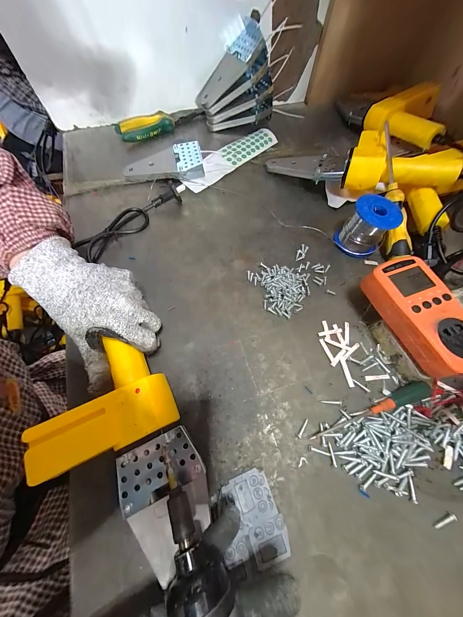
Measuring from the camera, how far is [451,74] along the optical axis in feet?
1.43

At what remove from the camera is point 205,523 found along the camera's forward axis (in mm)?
184

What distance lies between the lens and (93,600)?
0.579 feet

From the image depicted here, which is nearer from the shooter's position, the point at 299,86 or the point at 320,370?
the point at 320,370

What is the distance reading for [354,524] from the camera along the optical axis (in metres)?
0.21

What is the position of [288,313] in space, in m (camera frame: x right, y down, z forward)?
(0.074, 0.007, 0.290)

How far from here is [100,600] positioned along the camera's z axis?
0.18m

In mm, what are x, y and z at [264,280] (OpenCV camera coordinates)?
(46, -39, 310)

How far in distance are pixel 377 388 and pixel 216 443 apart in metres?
0.19

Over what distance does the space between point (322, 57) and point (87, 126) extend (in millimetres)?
495

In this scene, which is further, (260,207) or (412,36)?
(412,36)

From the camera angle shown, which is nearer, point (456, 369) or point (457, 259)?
point (456, 369)

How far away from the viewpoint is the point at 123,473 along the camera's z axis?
0.626 feet

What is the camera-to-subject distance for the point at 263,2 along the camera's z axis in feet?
1.19

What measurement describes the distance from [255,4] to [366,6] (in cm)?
20.9

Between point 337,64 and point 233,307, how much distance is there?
1.926 feet

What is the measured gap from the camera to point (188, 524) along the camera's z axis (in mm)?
158

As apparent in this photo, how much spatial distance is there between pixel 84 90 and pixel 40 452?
0.57m

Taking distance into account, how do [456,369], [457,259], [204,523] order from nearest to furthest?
1. [204,523]
2. [456,369]
3. [457,259]

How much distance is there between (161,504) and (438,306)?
1.059 feet

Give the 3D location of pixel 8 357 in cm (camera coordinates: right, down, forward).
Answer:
(-28.9, 6.3, 28.7)

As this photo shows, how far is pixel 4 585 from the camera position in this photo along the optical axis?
0.25 m

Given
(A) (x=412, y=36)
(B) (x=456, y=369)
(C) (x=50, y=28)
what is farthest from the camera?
(A) (x=412, y=36)
